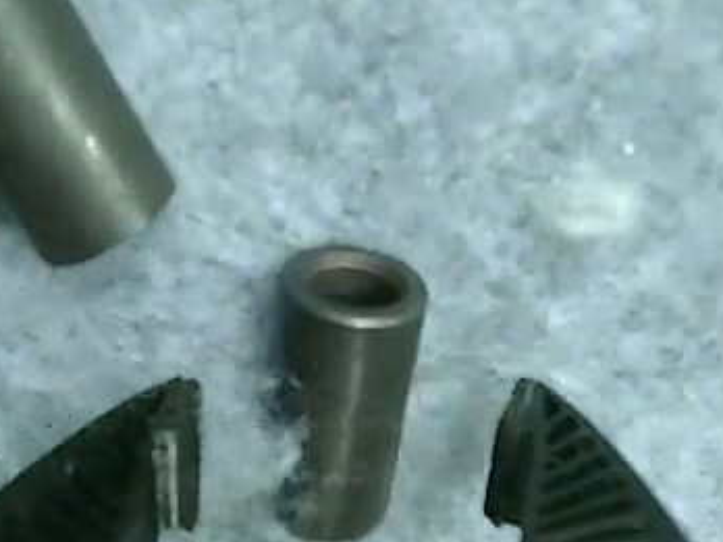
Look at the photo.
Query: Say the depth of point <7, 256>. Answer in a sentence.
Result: In camera coordinates, point <7, 256> has a depth of 0.116 meters.
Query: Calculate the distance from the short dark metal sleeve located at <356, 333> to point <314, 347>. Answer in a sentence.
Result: Between the short dark metal sleeve located at <356, 333> and point <314, 347>, the distance is 0.006 meters.
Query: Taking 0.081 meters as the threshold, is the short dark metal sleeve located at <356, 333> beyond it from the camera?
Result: Yes
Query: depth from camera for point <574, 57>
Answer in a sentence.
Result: The camera is separated from point <574, 57> by 0.109 meters.
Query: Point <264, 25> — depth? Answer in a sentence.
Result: The camera sees point <264, 25> at a depth of 0.104 meters.
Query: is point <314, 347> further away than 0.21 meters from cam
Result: No
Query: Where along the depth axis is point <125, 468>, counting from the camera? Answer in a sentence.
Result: The z-distance from the camera to point <125, 468> is 0.106 meters.
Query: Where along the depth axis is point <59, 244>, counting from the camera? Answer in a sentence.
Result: The distance from the camera to point <59, 244> is 0.099 meters.
